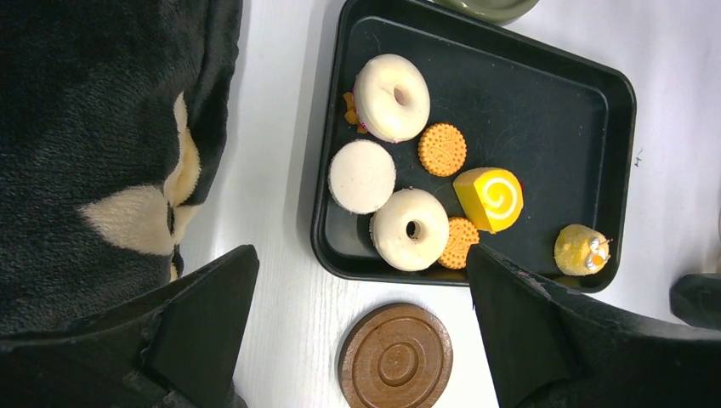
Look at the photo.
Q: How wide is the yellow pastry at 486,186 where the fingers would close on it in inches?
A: 2.2
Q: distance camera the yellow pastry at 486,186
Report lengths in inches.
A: 12.7
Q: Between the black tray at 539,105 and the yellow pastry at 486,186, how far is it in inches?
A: 5.2
